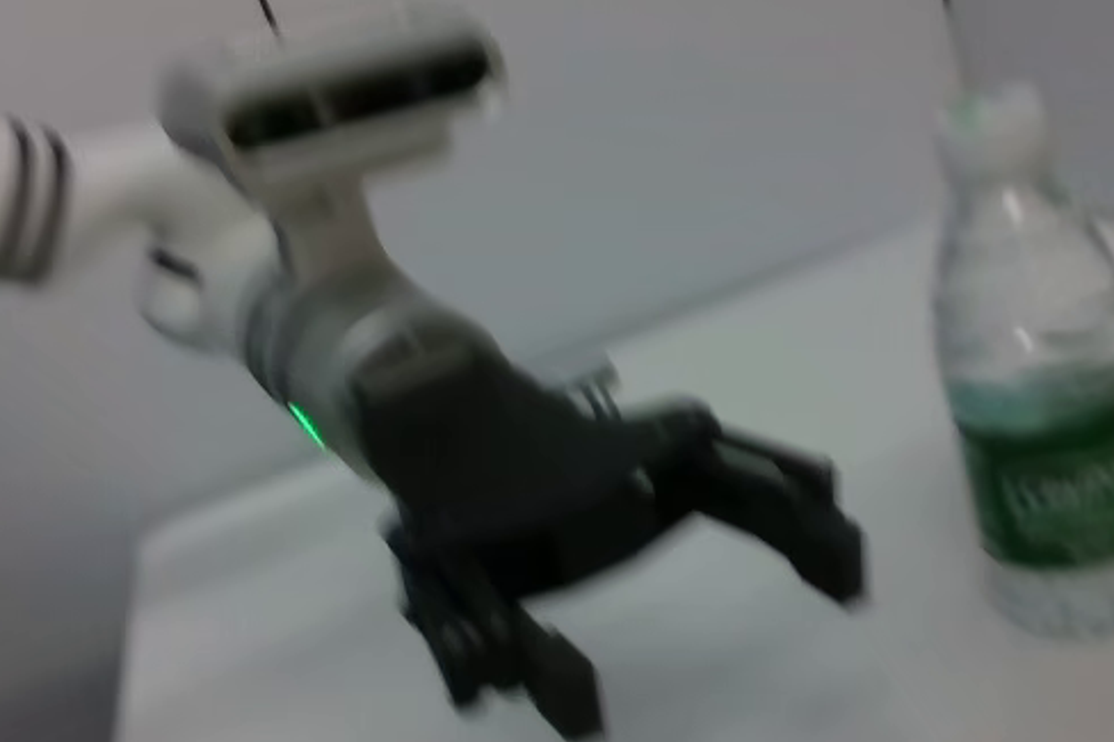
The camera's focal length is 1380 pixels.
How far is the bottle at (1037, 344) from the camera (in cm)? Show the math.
True size ≈ 17.3 cm
Edge pixels: (984, 96), (1099, 632)
Apparent size = √((1099 − 984)² + (632 − 96)²) = 548 px
Distance = focal length × true size / apparent size = 1380 × 17.3 / 548 = 43.6 cm
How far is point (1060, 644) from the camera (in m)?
0.454
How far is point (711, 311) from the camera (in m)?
0.896
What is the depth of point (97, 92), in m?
0.791
